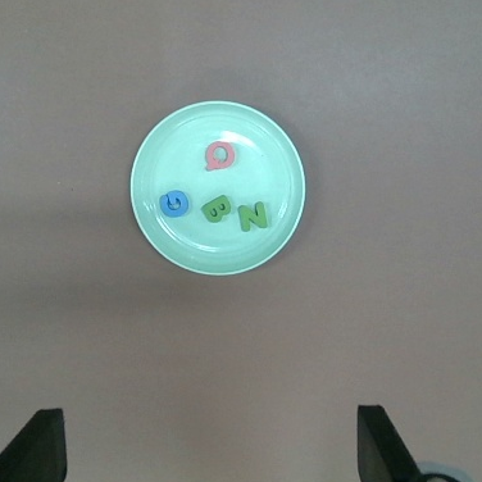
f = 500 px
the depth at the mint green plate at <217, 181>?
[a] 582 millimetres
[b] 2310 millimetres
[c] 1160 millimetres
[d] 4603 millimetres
a
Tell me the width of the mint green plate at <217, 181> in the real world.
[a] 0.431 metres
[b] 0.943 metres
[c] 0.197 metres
c
